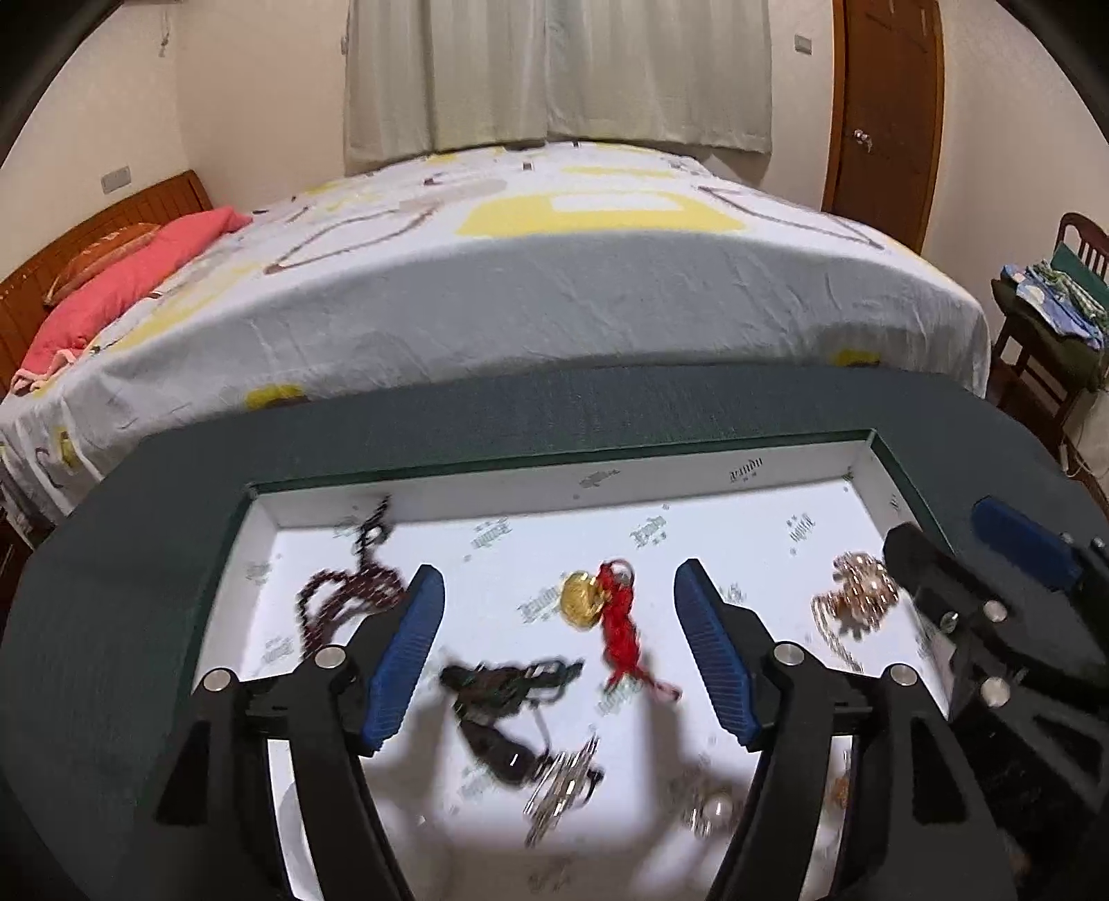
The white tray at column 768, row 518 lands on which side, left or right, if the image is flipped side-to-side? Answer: left
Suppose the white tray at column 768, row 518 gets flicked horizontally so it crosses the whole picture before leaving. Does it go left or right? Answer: left
